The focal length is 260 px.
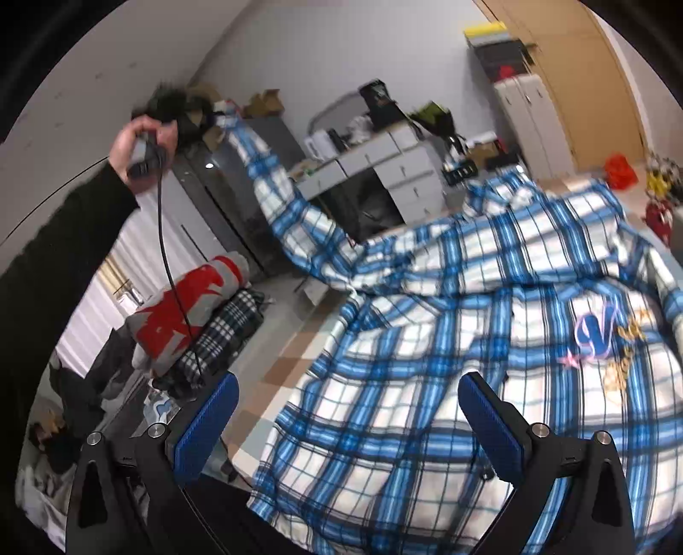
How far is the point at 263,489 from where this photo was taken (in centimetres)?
22.2

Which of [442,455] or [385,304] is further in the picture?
[385,304]

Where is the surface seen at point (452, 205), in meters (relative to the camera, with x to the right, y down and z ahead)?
(0.478, -0.421, 1.120)

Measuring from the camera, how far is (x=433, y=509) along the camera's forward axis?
0.14 metres

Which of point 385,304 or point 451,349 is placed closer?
point 451,349

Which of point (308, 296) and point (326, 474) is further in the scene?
point (308, 296)

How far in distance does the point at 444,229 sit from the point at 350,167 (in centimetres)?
115.5

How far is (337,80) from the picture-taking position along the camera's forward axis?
137.5cm

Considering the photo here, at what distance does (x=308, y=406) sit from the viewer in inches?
12.10

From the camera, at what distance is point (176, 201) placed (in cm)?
220.1

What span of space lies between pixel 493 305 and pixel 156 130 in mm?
491

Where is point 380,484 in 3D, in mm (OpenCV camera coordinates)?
(26, 163, 186)

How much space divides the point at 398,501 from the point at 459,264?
0.30 meters

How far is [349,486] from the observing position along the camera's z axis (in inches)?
7.80

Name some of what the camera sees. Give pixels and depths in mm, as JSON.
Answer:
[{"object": "plaid shirt", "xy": [427, 363], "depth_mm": 270}]

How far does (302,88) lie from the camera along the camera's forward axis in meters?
1.48

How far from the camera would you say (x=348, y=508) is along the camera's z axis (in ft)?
0.59

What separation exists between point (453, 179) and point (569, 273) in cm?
98.0
